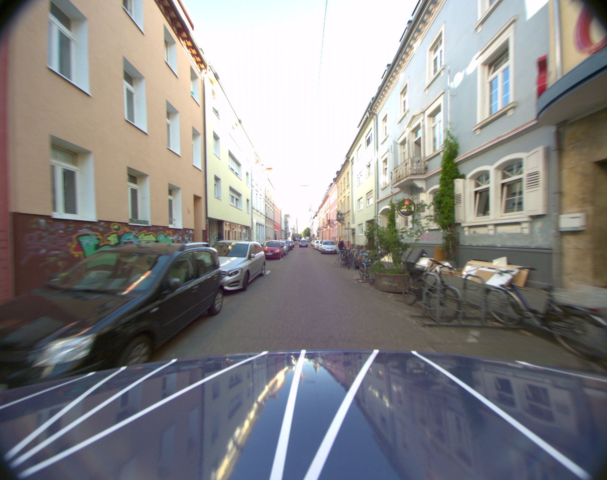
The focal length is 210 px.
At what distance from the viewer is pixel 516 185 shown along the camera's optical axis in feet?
21.3

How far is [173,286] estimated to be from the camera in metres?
3.58

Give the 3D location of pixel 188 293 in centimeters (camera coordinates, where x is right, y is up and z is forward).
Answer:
(-186, -87, 347)

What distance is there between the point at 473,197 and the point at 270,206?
32.4 metres

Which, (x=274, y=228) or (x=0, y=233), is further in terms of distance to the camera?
(x=274, y=228)

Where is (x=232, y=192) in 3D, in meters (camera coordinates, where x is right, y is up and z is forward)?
(-5.88, 3.89, 17.88)

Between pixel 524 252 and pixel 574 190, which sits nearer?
pixel 574 190

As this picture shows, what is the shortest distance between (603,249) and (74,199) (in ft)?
40.4

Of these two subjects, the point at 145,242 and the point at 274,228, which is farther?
the point at 274,228

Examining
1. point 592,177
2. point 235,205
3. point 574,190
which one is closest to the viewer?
point 592,177

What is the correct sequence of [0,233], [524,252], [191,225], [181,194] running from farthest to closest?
[191,225] → [181,194] → [524,252] → [0,233]

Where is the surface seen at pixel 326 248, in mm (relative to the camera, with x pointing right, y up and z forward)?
(2380, -930, 22298)

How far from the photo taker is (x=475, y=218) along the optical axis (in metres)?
7.91

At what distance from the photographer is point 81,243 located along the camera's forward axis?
17.6 feet

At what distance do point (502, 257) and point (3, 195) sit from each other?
39.8 ft

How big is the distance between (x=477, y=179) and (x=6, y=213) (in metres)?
12.6

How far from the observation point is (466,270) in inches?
306

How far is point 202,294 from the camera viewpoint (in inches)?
152

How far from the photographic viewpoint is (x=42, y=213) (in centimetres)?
456

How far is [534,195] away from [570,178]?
751mm

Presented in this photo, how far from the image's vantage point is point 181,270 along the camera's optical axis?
3.44 metres

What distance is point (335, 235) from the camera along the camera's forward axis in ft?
138

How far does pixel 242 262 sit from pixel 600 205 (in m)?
8.68
